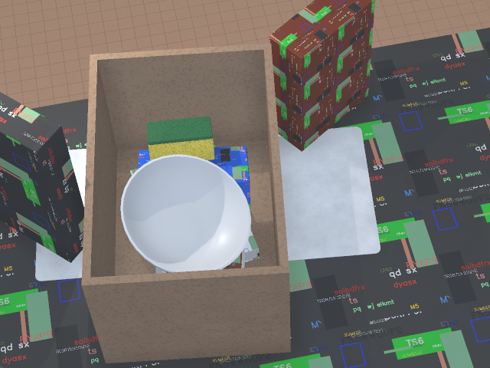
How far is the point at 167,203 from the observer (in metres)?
1.586

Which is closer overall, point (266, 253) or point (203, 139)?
point (203, 139)

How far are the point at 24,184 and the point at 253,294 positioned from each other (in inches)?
14.34

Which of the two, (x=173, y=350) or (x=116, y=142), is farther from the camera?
(x=116, y=142)

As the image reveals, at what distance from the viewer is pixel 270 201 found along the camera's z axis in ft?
5.853

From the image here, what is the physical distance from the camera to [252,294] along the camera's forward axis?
59.09 inches

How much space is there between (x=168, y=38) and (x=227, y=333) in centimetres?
162.1

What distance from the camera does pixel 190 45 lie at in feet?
10.079

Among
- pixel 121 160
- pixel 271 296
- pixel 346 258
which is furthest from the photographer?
pixel 121 160

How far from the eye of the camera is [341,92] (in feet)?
5.961

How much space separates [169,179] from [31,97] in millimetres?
1492

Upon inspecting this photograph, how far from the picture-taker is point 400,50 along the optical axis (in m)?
1.949

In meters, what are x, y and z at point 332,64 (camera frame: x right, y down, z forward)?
(0.130, -0.178, 1.736)

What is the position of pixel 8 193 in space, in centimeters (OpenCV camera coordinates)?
(-34.0, 1.4, 168.2)

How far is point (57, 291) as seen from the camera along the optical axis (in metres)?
1.713

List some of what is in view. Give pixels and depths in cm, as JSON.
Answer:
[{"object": "bowl", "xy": [185, 214], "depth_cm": 158.6}]

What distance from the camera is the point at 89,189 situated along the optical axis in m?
1.545

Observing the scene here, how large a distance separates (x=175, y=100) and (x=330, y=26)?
259mm
